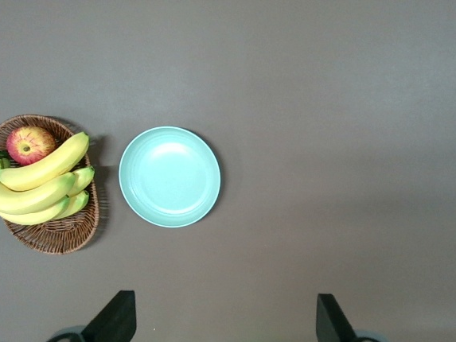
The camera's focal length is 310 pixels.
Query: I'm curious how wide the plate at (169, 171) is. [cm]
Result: 19.8 cm
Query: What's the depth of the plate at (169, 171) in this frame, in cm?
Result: 61.6 cm
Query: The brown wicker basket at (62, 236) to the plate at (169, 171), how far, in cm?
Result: 27.1 cm
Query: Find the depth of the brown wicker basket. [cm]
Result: 64.3 cm
